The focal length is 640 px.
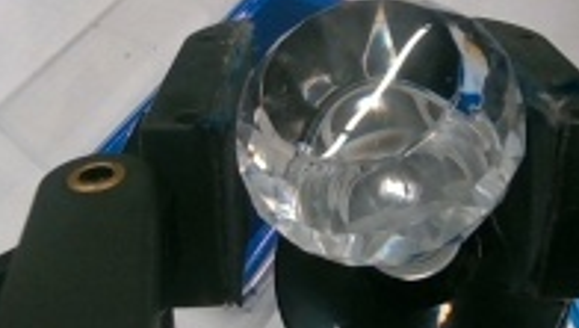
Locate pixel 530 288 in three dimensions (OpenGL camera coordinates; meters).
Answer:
(0.035, -0.018, -0.092)

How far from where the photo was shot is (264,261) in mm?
221

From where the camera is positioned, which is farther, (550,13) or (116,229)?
(550,13)

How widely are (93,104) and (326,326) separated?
21.6 centimetres

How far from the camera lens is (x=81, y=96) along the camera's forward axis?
29.3cm

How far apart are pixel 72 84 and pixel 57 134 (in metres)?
0.027

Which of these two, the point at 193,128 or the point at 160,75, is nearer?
the point at 193,128

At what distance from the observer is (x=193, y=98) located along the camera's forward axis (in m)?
0.086

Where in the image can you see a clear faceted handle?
(376,122)

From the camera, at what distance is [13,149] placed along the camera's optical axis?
0.929 feet

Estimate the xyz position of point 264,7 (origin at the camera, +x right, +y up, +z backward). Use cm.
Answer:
(-1.1, 7.1, -28.7)

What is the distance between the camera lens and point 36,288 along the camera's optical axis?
0.063 m

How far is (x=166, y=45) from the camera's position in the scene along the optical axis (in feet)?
0.980

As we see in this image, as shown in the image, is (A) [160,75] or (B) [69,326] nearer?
(B) [69,326]

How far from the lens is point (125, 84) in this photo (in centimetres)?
29.3

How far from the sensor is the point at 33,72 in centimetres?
24.8

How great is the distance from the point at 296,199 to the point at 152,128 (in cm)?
2.1

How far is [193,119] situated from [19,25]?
0.184 meters
